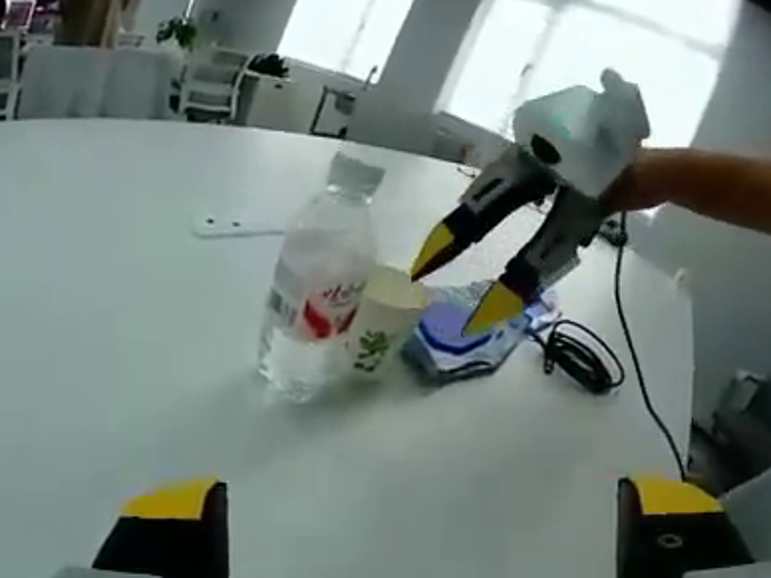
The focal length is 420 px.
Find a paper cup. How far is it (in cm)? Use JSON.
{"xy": [392, 304], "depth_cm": 30.4}
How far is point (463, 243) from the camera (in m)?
0.313
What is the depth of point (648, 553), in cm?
7.0
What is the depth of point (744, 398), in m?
1.561
